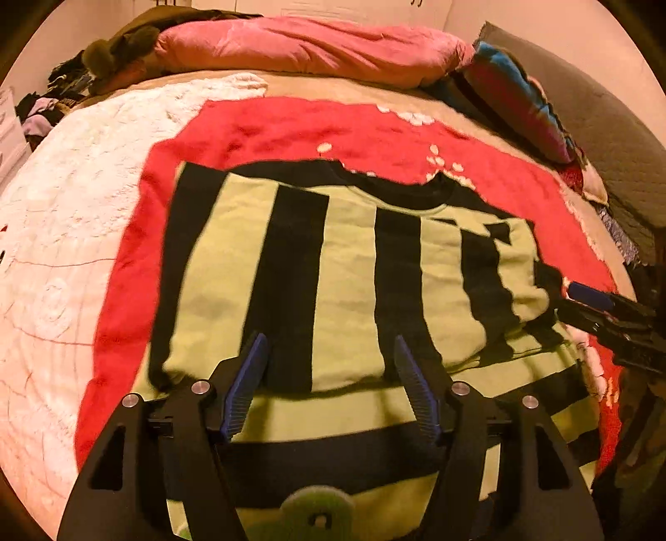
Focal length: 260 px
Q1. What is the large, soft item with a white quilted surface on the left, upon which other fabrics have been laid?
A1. A bed covering

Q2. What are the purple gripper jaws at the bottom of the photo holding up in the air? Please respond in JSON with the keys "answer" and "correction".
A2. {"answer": null, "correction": "The gripper at the bottom of the photo is not holding anything up in the air; the cloth in front of it is lying on the bed."}

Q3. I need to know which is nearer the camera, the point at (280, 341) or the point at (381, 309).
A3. The point at (280, 341).

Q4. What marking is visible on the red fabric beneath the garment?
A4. The red fabric bears pale, flower-like markings.

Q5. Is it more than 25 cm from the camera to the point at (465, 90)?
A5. Yes.

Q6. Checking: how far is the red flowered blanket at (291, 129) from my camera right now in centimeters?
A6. 28 cm.

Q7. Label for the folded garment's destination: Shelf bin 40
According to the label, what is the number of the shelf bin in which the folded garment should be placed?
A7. The folded garment should be placed in shelf bin 40.

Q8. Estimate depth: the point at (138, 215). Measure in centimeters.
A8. 17 cm.

